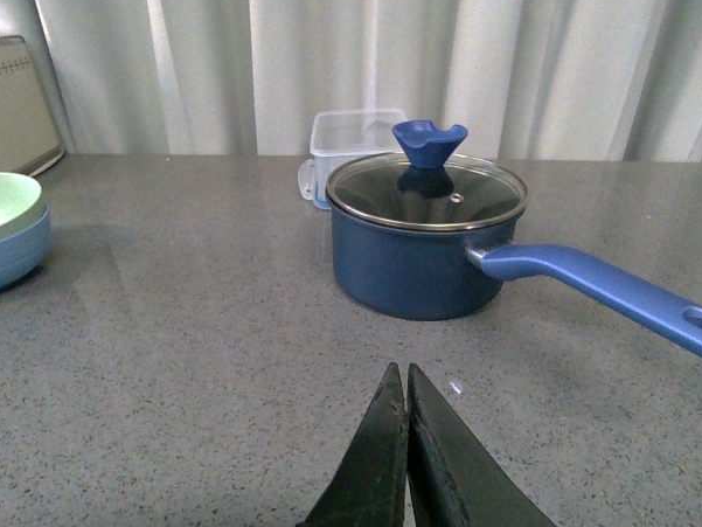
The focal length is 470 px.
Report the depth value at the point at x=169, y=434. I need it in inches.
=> about 11.2 in
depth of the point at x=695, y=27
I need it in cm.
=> about 66.6 cm
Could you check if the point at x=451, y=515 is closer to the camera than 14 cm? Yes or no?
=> yes
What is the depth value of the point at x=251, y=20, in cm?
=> about 66.4 cm
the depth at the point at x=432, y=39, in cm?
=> about 68.7 cm
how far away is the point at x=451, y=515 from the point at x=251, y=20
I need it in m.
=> about 0.728 m
